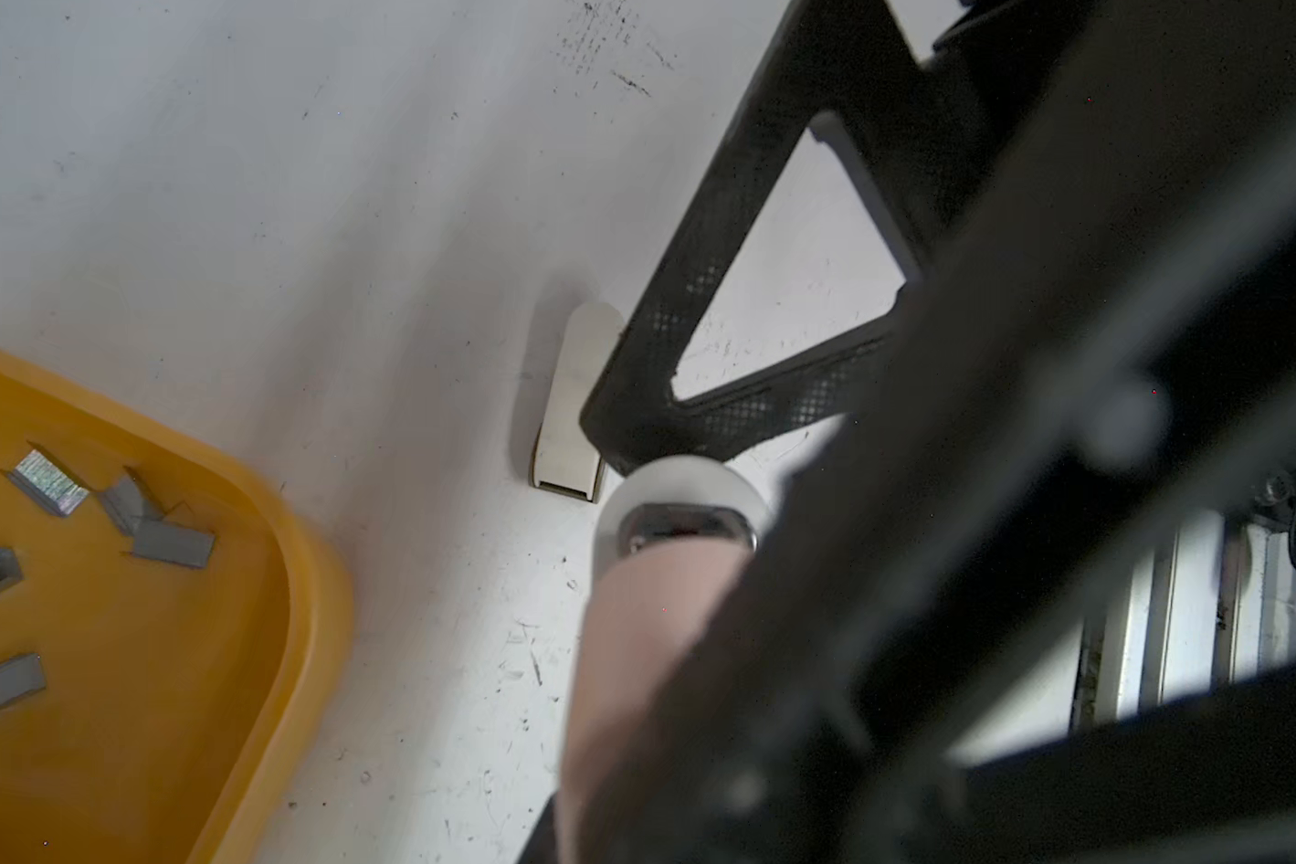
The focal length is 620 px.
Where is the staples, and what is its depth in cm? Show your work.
Location: (49, 485)
Edge pixels: (19, 461), (76, 508)
Apparent span = √((76 - 19)² + (508 - 461)²) = 74 px
Real span ≈ 2.6 cm
Depth = focal length × real span / apparent span = 620 × 2.6 / 74 = 21.8 cm
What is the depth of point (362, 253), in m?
0.260
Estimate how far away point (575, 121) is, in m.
0.284
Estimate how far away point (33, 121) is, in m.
0.258
